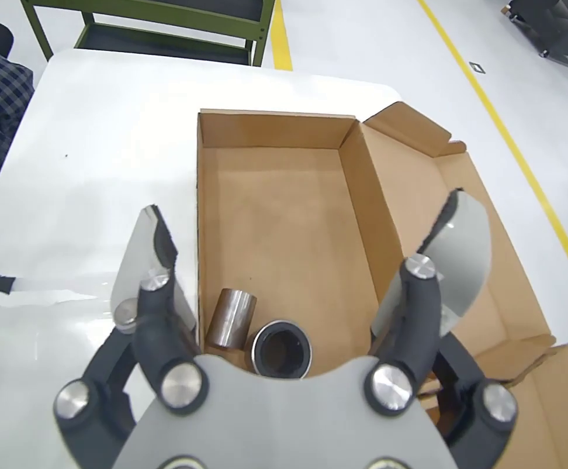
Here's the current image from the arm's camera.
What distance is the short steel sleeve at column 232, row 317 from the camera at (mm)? 274mm
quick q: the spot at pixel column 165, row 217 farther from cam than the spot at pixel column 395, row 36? No
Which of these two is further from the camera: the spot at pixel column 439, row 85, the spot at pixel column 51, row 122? The spot at pixel column 439, row 85
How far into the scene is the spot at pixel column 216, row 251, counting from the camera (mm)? 329mm
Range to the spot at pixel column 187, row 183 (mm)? 355mm
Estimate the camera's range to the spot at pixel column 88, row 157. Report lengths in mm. 342mm
